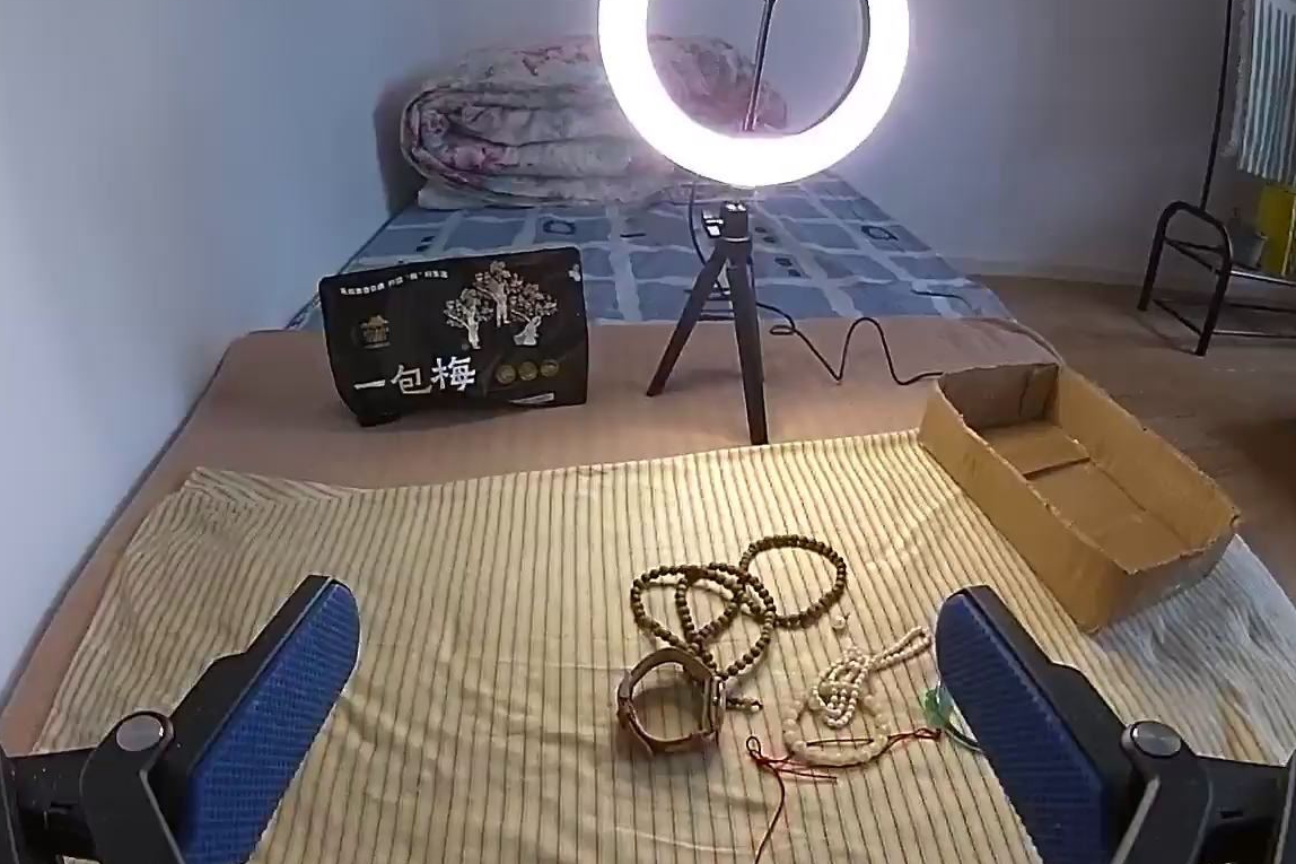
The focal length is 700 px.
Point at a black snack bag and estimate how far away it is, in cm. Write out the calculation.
Location: (483, 331)
Edge pixels: (327, 349), (585, 323)
Span in the image = √((585 − 327)² + (349 − 323)²) = 259 px
Physical span ≈ 23.3 cm
Depth = focal length × physical span / span in the image = 700 × 23.3 / 259 = 63.0 cm
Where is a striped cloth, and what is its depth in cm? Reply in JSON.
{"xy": [465, 855], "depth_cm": 27.6}
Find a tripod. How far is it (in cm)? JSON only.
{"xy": [728, 259], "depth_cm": 57.6}
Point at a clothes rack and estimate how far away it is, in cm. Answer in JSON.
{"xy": [1211, 254], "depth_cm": 154.6}
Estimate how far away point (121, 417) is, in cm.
49.5
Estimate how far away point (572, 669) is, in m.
0.381
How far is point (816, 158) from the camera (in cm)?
53.3
